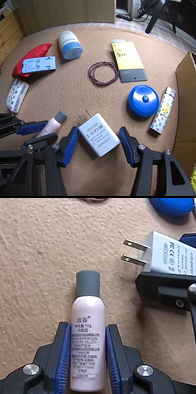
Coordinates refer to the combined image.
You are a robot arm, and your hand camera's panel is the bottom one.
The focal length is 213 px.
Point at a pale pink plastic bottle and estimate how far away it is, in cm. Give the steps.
Pixel: (88, 341)
Edge pixels: (70, 330), (105, 331)
Apparent size = √((105 - 70)² + (331 - 330)²) = 35 px
Real size ≈ 1.9 cm
Distance = focal length · real size / apparent size = 213 · 1.9 / 35 = 11.6 cm
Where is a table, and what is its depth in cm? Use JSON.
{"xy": [17, 251], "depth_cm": 13.9}
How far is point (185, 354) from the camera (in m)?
0.136
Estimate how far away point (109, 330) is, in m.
0.112
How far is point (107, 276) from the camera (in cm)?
14.6
